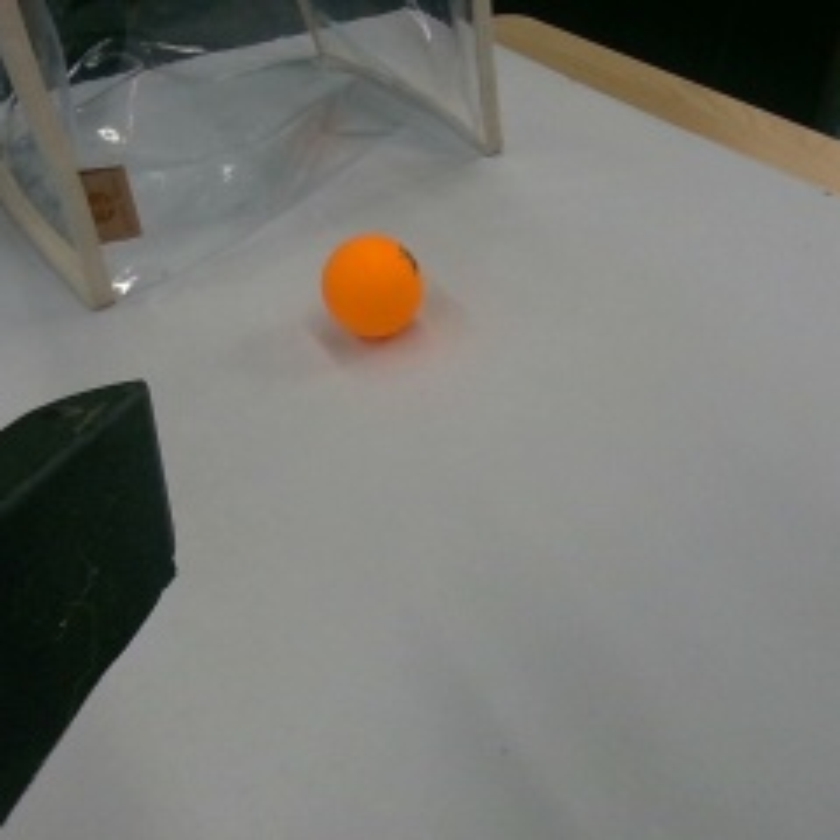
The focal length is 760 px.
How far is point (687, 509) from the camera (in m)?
0.246
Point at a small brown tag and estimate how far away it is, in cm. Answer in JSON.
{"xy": [106, 183], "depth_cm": 30.8}
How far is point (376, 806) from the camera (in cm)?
18.3
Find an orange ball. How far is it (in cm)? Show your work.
Pixel: (369, 278)
Endpoints: (372, 236), (372, 337)
Span in pixels = 337 − 236 = 101 px
Real span ≈ 3.9 cm
Depth = focal length × real span / span in pixels = 760 × 3.9 / 101 = 29.3 cm
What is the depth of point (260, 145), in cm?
44.3
